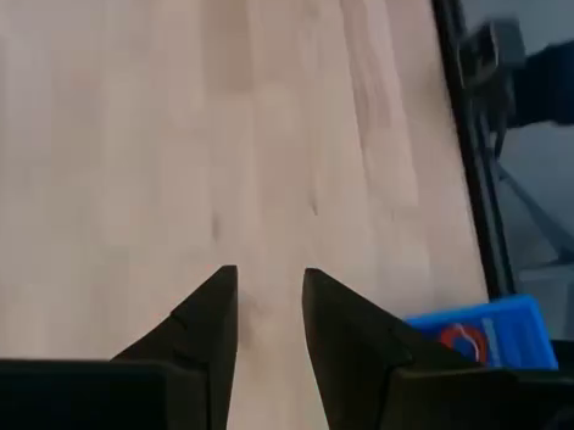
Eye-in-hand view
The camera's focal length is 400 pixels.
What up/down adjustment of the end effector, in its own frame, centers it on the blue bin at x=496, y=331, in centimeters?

Down: 15.4 cm

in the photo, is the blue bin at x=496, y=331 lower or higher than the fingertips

Lower

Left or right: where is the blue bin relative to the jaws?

Right

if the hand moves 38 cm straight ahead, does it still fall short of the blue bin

No

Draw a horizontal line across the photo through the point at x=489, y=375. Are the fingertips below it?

No

